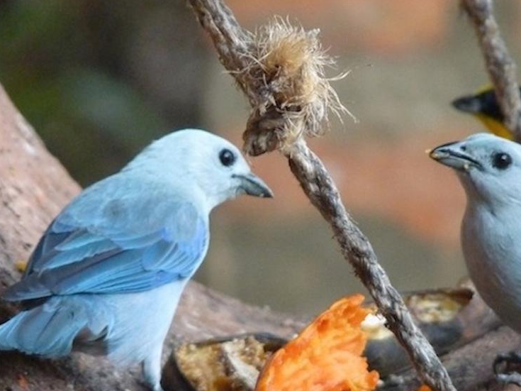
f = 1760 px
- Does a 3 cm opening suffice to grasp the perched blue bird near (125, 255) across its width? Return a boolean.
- False
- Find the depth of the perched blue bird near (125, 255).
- 816 mm
